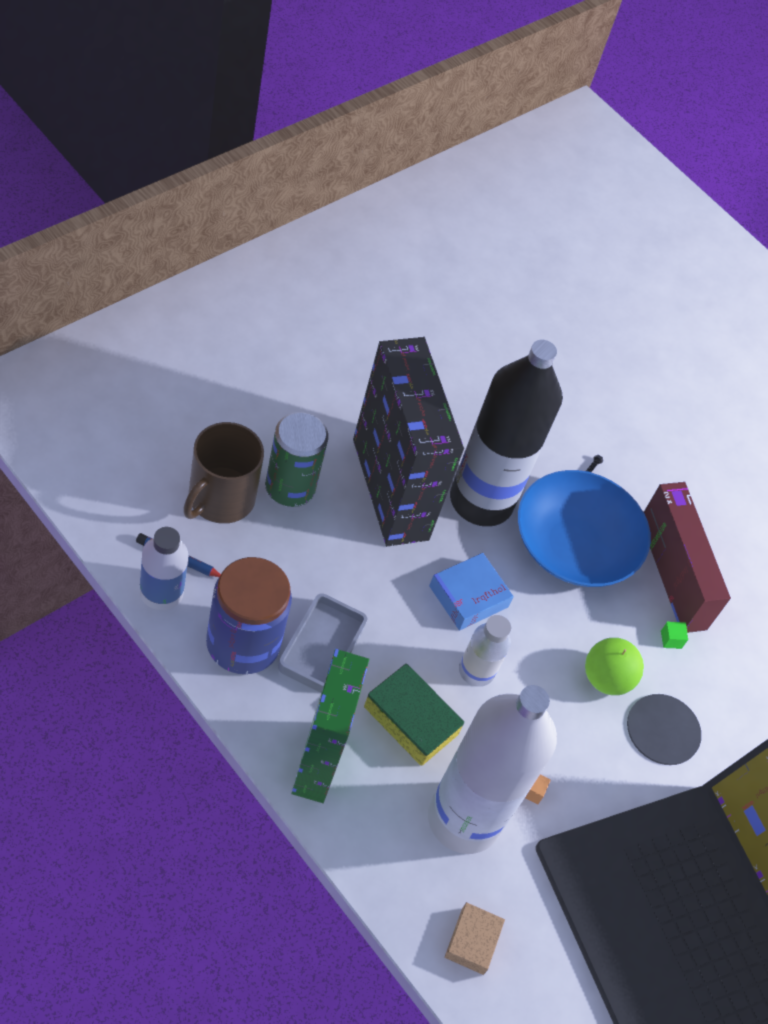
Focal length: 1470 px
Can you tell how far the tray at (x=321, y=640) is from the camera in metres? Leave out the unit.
1.79
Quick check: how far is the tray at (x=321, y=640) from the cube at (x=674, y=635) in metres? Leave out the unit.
0.45
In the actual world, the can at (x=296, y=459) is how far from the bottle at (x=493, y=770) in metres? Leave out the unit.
0.50
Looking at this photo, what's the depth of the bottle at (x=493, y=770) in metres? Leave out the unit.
1.49
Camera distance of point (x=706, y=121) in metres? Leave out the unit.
3.64
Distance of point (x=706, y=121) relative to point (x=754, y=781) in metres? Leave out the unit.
2.35
